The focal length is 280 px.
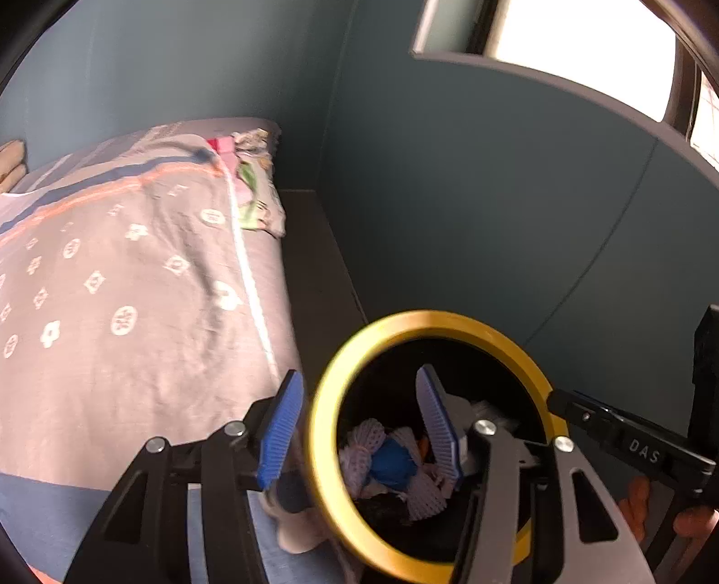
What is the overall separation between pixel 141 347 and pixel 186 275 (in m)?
0.128

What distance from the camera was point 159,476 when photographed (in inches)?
1.91

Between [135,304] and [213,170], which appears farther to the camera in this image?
[213,170]

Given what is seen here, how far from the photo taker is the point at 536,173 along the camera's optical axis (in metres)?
0.331

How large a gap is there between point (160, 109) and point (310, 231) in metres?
1.146

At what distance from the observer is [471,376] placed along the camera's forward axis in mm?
313

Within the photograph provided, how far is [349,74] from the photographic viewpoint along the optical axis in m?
1.013

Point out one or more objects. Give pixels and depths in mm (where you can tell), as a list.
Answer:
- bed (131, 278): 315 mm
- bright window (586, 37)

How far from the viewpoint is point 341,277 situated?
1138 mm

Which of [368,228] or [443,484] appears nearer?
[443,484]

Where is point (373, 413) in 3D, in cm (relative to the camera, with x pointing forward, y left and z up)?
(35.6, -1.9, -16.6)

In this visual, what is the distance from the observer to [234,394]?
0.802 ft

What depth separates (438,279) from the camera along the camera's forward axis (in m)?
0.597

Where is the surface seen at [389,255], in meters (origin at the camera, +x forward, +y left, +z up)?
(0.811, -0.089, 0.107)

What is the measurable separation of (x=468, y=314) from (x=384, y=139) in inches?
23.75

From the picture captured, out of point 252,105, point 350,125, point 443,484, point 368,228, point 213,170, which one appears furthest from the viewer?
point 252,105

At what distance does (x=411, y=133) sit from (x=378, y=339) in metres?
0.615

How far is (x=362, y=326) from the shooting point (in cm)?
97.5
